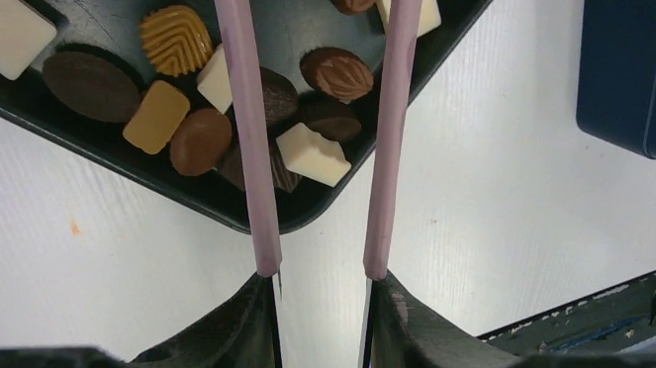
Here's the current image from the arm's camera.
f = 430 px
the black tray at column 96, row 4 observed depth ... 0.18 metres.
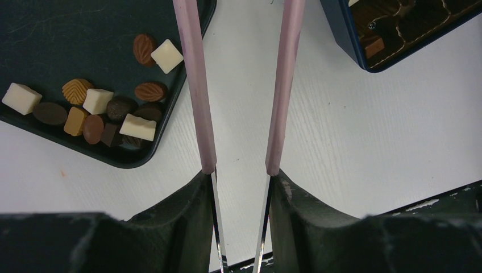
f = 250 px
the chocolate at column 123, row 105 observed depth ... 0.28 metres.
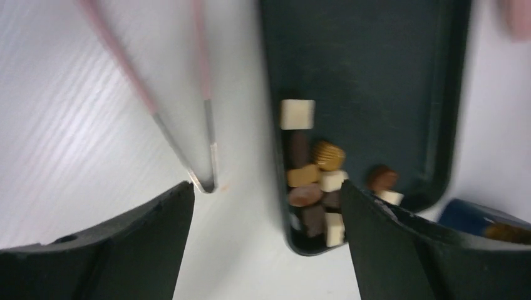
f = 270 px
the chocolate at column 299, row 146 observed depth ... 0.25 metres.
